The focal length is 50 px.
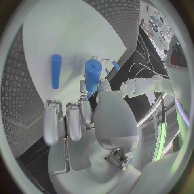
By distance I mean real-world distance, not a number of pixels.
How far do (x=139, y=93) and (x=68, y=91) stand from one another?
1.434 feet

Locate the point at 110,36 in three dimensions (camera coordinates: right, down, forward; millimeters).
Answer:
(39, -121, 104)

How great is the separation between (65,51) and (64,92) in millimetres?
99

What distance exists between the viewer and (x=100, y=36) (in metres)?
0.089

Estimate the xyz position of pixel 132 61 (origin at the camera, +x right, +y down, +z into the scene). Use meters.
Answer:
(0.511, -0.391, 0.588)

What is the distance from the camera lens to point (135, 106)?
0.948 metres

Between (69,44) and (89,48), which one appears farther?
(89,48)

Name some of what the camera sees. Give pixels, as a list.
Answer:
- blue peg (93,74)

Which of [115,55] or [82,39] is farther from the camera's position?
[115,55]

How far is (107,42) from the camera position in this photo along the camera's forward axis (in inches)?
4.65

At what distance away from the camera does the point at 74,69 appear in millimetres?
115

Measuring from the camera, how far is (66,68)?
9.4cm

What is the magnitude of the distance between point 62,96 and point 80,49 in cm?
12.0

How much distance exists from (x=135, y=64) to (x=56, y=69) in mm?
878

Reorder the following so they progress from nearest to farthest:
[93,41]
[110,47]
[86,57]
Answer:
[93,41] < [86,57] < [110,47]

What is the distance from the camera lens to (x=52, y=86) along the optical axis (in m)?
0.084

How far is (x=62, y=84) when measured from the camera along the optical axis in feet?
0.388

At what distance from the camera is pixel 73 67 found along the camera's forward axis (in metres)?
0.106
